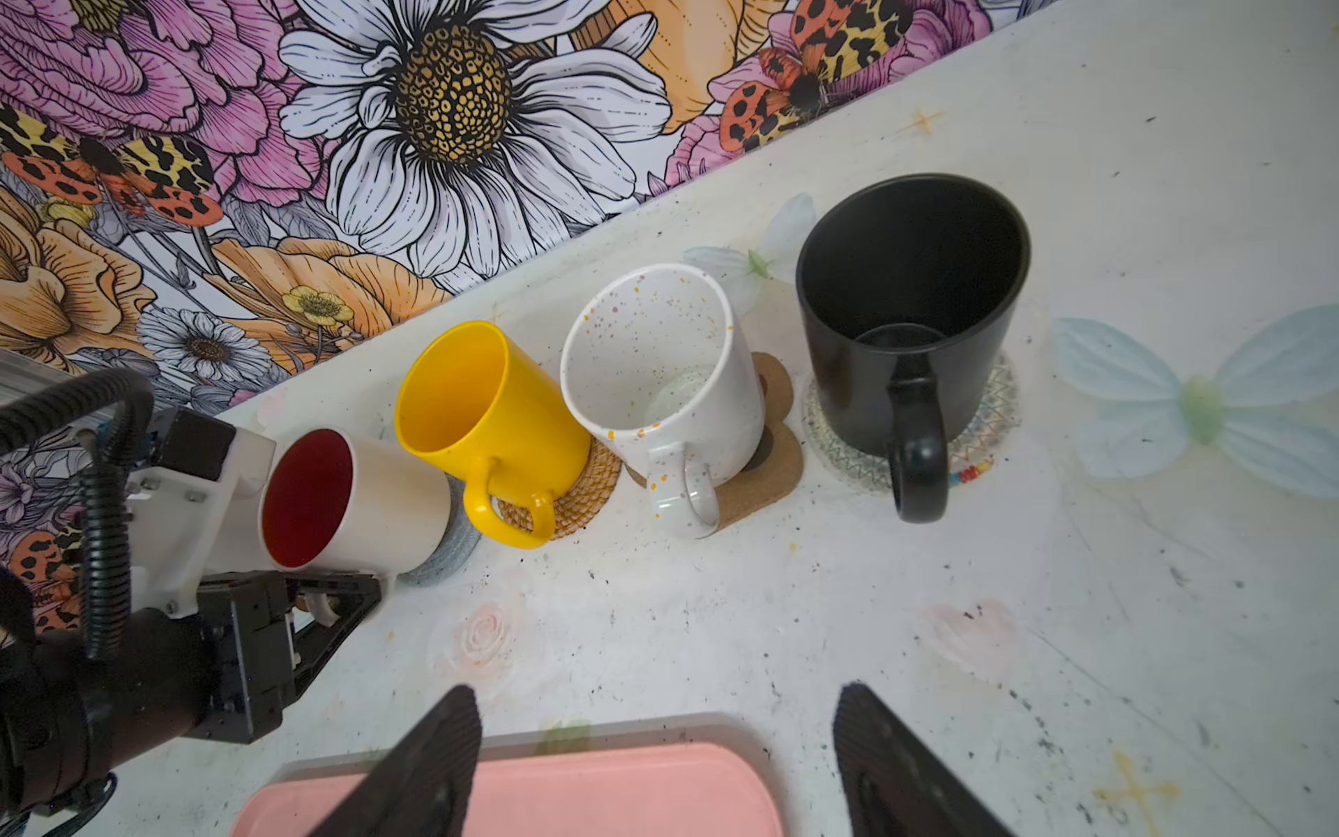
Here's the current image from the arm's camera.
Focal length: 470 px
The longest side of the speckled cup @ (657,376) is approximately 11.6 centimetres.
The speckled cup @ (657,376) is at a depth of 30.3 centimetres.
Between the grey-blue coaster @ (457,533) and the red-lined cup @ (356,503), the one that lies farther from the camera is the grey-blue coaster.
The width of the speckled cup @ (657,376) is 7.5 centimetres.
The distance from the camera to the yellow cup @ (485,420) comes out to 24.0 centimetres.
